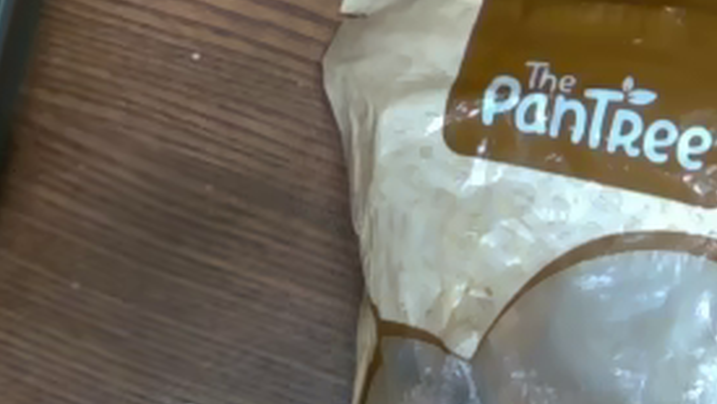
(1) Let me know whether the PanTree pouch @ x=660, y=246 is farther from the camera than 8.8 cm. True or false?
Solution: true
(2) From the viewpoint of this shot, is the spot at x=624, y=381 under 10 cm away? True or false?
Solution: false
(3) Guess how far the spot at x=569, y=360 is from the lens. Measure in cm. Tell me briefly.
Solution: Looks like 19.3 cm.
(4) From the camera, how far is the spot at x=600, y=56? Measure in cm. Tell me briefly.
Solution: It's about 20.1 cm away.
(5) Which is further into the scene, the spot at x=470, y=157 or the spot at x=189, y=168? Tell me briefly.
Solution: The more distant is the spot at x=189, y=168.
(6) Guess how far the spot at x=155, y=160 is from the lens. Measure in cm. Tell me briefly.
Solution: It's 25.5 cm away.
(7) What's the range from the camera to the spot at x=418, y=194? Measure in cm. Tell me briefly.
Solution: 20.9 cm, roughly.
